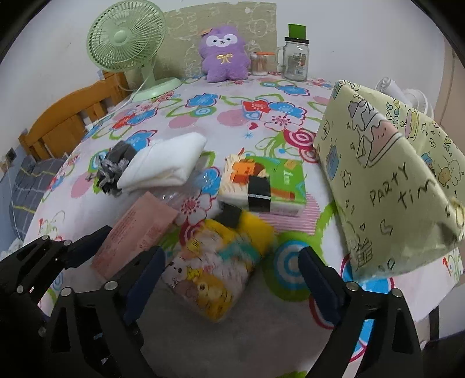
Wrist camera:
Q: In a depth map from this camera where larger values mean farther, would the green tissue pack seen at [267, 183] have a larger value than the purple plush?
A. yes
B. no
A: B. no
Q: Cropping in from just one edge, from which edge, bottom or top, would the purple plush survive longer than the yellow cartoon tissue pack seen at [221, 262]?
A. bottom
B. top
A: A. bottom
